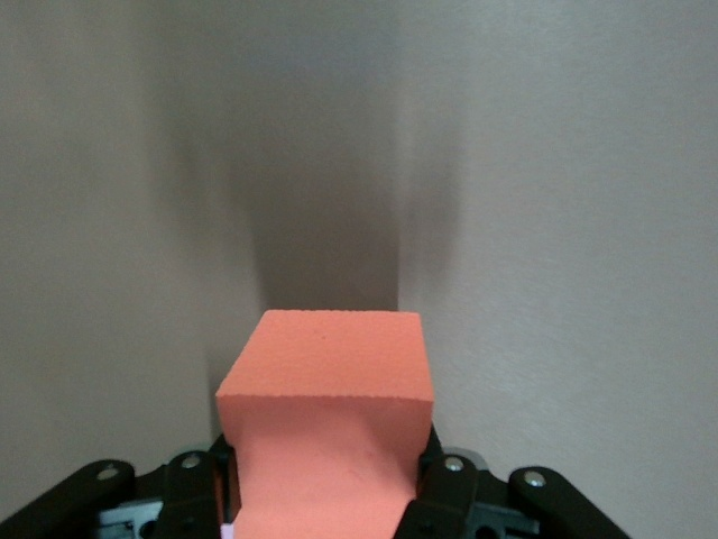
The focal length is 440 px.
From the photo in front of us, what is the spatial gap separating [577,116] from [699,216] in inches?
2.67

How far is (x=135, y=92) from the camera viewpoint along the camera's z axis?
206 mm

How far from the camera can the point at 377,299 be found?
21.2 cm

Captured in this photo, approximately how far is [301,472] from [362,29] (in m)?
0.175

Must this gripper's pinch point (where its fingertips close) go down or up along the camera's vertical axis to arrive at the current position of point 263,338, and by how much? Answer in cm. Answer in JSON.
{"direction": "up", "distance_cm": 4.1}

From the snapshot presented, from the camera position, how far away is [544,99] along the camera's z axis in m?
0.183

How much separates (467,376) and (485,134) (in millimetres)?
114

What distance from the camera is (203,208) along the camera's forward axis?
214 millimetres

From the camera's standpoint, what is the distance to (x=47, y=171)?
22.2 centimetres

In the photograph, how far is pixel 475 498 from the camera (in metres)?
0.102

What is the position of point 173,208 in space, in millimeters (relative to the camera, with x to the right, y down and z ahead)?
(-94, -33, 216)

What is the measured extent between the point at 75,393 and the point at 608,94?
12.33 inches

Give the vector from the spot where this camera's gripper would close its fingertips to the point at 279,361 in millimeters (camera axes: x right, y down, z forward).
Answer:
(-14, -36, -35)

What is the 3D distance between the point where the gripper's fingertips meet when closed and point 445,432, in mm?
81

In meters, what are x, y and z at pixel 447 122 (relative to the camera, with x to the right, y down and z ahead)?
(0.037, -0.066, 0.190)

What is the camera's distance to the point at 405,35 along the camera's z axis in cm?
18.5

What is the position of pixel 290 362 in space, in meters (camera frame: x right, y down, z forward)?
(-0.022, 0.026, 0.129)

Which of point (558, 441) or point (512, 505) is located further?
point (558, 441)

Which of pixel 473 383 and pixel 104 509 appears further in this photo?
pixel 473 383

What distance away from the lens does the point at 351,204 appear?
204 mm

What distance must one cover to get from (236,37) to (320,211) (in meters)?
0.086

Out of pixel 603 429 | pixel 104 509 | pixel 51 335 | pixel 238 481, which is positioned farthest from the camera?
pixel 51 335

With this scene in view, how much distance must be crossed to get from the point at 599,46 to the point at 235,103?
0.158m

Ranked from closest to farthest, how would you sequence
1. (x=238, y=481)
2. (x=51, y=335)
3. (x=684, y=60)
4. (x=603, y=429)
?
(x=238, y=481)
(x=684, y=60)
(x=603, y=429)
(x=51, y=335)

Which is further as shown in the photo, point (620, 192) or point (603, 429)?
point (603, 429)

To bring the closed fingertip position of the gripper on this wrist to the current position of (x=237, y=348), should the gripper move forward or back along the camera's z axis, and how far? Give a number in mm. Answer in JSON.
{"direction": "forward", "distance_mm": 64}

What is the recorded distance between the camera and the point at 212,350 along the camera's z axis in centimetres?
23.1
